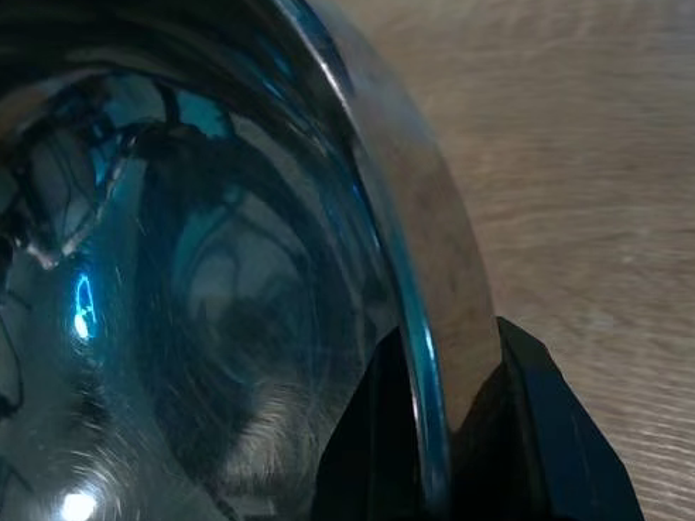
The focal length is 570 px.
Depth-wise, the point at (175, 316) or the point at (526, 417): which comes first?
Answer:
point at (526, 417)
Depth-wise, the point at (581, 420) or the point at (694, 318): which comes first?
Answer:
point at (581, 420)
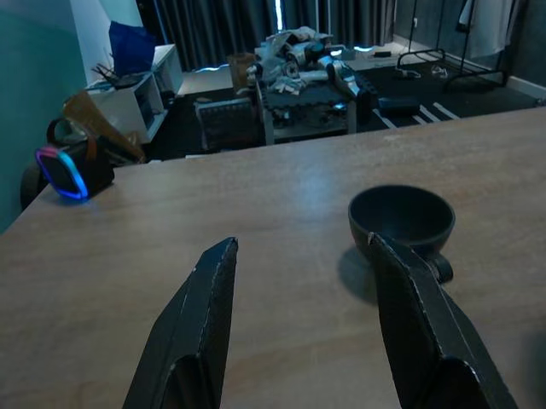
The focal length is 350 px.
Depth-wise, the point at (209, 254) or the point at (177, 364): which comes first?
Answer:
point at (177, 364)
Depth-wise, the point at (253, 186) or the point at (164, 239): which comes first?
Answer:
point at (164, 239)
